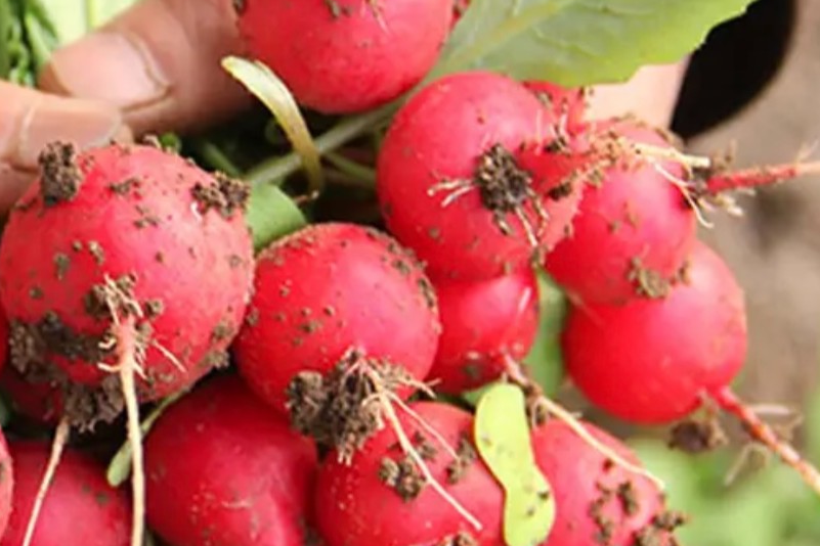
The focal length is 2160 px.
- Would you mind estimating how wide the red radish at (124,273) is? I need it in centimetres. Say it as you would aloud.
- Four centimetres.
